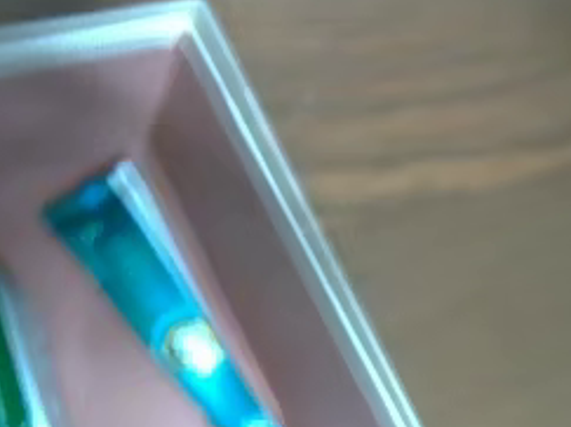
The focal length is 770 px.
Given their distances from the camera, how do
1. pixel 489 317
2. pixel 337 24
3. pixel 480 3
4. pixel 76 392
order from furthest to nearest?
pixel 480 3, pixel 337 24, pixel 489 317, pixel 76 392

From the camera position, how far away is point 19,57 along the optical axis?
8.16 inches

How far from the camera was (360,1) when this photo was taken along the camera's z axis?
363mm

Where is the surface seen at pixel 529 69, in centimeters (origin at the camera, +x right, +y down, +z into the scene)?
(12.4, -7.5, 38.2)

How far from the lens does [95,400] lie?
0.881ft

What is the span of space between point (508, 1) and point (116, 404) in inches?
10.83

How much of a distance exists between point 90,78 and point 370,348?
0.342 ft

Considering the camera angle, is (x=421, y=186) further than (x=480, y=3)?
No

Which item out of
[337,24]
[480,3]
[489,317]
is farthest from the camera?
[480,3]

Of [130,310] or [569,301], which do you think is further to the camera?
[569,301]

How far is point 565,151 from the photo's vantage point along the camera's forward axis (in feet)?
1.213

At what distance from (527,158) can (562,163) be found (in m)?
0.021

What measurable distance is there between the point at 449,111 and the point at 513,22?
0.240 feet

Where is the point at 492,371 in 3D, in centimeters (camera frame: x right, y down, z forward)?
(8.8, 6.7, 31.4)

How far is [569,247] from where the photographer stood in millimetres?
350

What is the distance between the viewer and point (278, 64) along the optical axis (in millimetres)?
337

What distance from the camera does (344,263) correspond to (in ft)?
1.026

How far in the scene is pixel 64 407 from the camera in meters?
0.265

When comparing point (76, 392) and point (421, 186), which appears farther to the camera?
point (421, 186)

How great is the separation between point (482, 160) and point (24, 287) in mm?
197

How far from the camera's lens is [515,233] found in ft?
1.126

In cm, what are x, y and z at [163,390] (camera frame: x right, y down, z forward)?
(-4.0, 6.1, 27.5)

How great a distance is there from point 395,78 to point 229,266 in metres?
0.133
